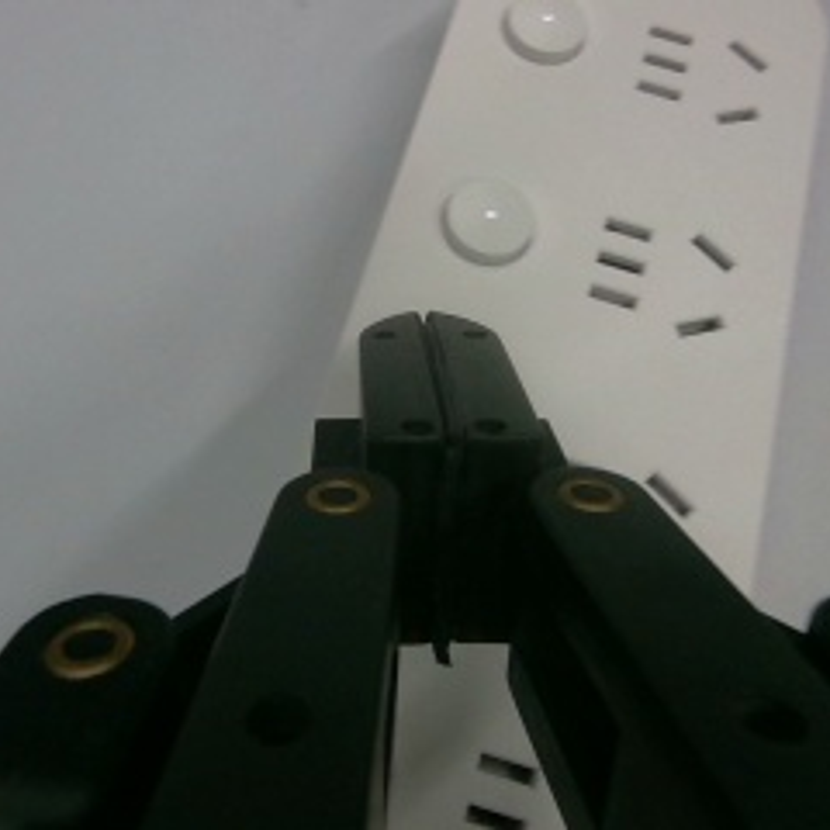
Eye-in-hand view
[request] To slide the power strip toward the centre of the photo, which side of it should you push on, right or left?
1) left
2) right
[reply] 2
[request] Splitting the image down the middle, would the left piece hold less or more of the power strip than the right piece?
1) less
2) more
[reply] 1
